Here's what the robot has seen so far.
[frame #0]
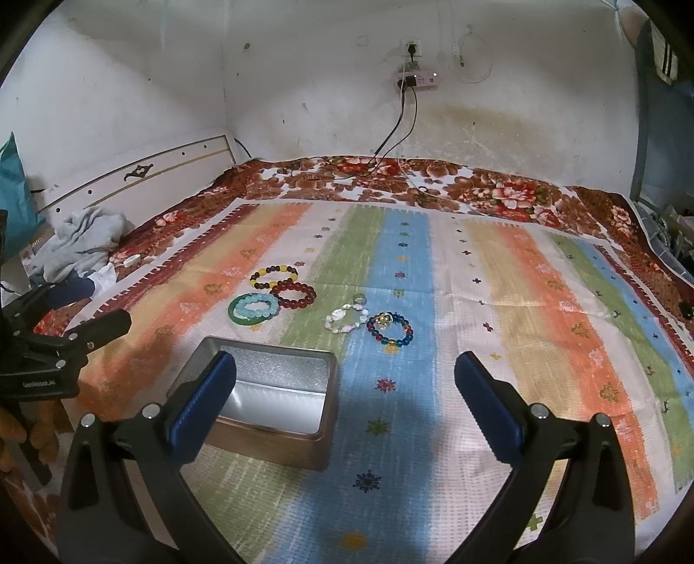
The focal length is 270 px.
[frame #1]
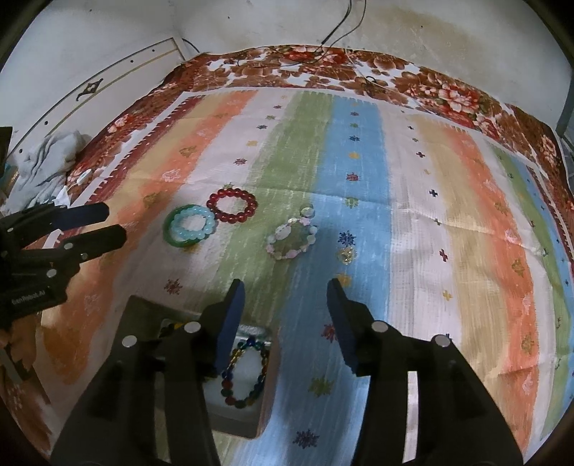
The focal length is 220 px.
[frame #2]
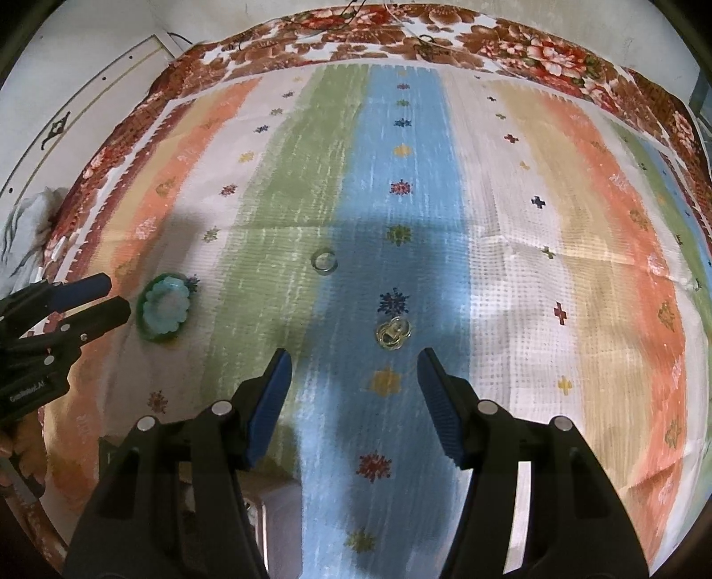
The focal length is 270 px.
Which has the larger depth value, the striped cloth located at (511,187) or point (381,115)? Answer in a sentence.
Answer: It would be point (381,115).
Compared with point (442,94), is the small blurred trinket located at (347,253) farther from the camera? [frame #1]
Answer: no
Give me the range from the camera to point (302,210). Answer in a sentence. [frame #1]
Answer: Point (302,210) sits about 29.7 cm away.
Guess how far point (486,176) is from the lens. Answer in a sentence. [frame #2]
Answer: The depth is 24.2 cm.
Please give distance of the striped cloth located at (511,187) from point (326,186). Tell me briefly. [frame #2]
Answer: Approximately 19.0 cm.
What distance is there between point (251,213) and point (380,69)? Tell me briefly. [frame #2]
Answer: Roughly 37.5 cm.
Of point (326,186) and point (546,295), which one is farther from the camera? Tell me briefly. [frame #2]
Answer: Probably point (326,186).
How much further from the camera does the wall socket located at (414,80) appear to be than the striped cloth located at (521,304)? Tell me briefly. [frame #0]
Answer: 40.2 cm, approximately.
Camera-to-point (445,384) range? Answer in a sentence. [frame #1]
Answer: It's roughly 4.3 cm from the lens.
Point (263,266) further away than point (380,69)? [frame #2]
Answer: no
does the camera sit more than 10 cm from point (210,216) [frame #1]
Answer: yes
